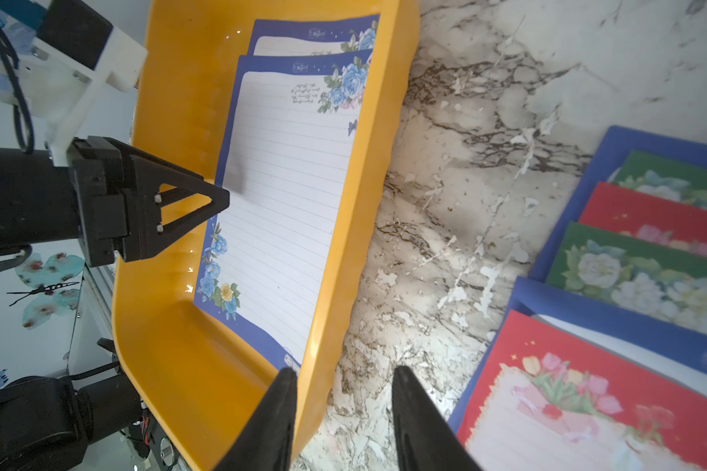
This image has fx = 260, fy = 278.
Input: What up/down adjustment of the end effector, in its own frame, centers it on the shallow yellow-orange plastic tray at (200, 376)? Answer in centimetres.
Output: Down: 13.8 centimetres
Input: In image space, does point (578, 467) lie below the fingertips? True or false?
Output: True
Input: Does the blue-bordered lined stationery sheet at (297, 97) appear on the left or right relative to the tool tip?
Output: Left
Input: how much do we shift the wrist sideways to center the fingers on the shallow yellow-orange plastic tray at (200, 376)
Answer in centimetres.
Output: Left: 13.2 centimetres
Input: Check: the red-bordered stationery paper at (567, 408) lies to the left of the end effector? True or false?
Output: False
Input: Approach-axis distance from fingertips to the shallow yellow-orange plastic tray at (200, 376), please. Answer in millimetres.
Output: ~104 millimetres
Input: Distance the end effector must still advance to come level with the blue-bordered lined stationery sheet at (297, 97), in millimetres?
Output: ~185 millimetres
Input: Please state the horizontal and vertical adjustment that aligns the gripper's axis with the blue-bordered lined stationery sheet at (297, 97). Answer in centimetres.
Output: Left: 3.6 centimetres; up: 8.5 centimetres
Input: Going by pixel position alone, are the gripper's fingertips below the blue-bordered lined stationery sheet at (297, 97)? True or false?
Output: True
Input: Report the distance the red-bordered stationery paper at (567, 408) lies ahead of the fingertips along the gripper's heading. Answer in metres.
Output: ~0.021 metres
